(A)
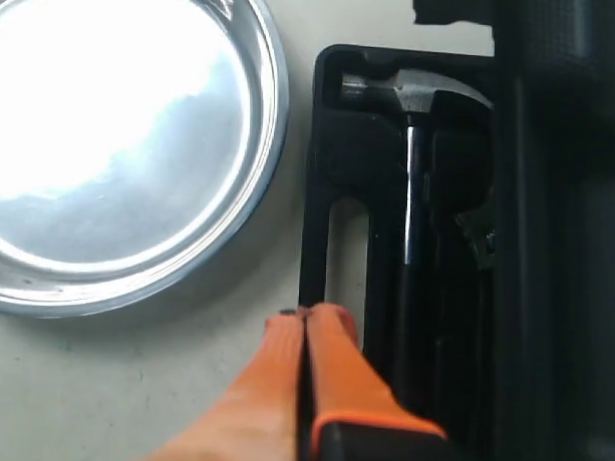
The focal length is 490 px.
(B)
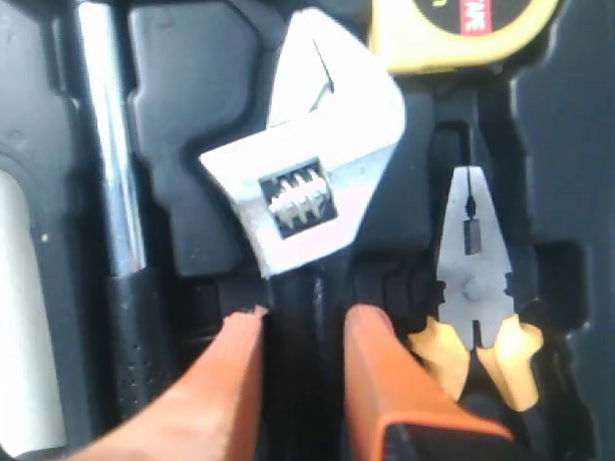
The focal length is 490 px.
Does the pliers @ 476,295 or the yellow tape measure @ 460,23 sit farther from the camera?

the pliers

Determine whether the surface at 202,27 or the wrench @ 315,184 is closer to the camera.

the wrench @ 315,184

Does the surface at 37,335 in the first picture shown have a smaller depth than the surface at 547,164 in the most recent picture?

no

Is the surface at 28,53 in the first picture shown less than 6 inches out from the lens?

no

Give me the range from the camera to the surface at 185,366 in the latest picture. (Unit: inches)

6.5 inches

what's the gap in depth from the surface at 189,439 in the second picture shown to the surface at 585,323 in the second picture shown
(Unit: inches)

3.8 inches

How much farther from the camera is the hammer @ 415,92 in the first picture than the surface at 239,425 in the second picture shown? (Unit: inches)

6.4 inches

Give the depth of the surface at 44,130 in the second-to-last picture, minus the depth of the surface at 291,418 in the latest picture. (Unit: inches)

6.4 inches

